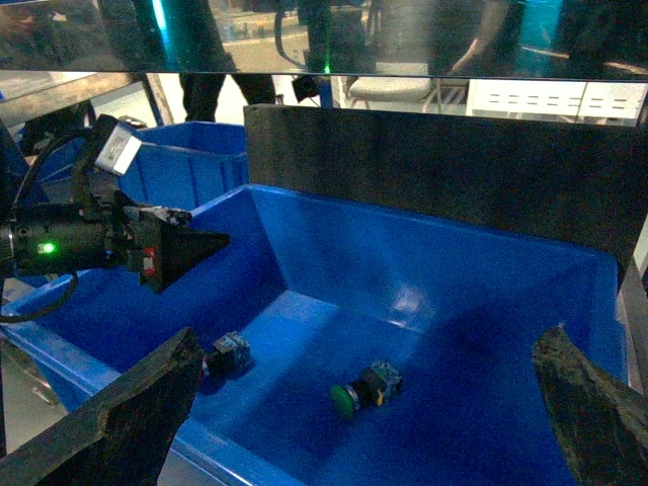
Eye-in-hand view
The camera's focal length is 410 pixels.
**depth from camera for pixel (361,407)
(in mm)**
about 431 millimeters

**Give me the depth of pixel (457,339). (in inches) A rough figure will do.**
about 20 inches

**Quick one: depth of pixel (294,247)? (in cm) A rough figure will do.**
about 59 centimeters

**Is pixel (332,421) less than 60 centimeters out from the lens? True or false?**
true

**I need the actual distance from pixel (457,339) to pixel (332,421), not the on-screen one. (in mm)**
about 188 millimeters

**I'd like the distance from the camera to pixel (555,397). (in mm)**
about 91 millimeters

